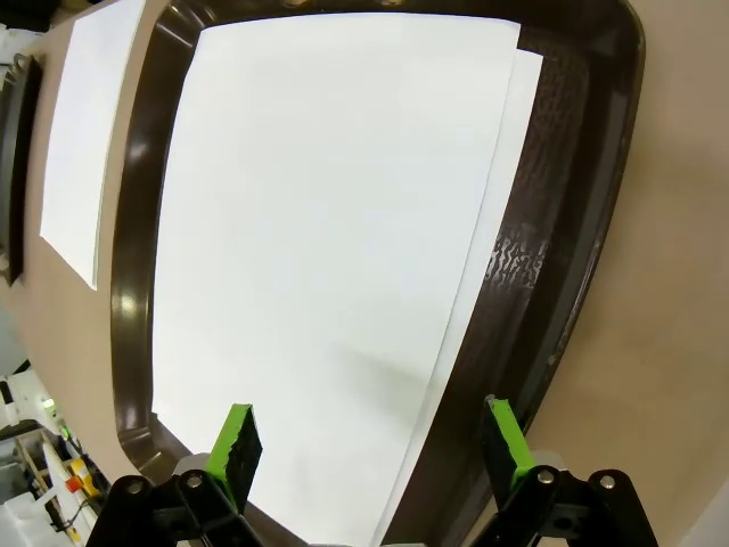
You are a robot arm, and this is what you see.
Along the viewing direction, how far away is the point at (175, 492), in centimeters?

Approx. 8.2 centimeters.

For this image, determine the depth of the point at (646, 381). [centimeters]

Approx. 13.2 centimeters.

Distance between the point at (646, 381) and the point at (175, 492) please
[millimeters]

Approx. 163 millimeters.

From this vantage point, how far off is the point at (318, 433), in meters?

Approx. 0.210 meters.

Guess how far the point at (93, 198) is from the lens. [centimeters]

Approx. 33.1 centimeters.

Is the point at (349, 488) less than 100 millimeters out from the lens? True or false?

False.

